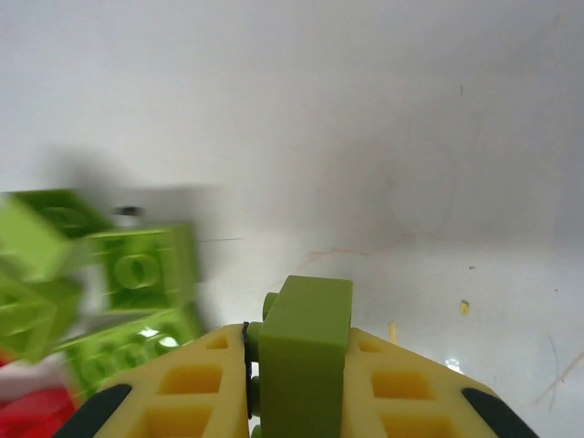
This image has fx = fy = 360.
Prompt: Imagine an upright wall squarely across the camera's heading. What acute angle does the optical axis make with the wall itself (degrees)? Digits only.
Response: 12

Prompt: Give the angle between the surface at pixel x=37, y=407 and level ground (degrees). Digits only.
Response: 85

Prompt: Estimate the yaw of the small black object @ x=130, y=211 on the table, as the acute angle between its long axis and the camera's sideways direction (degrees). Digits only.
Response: 1

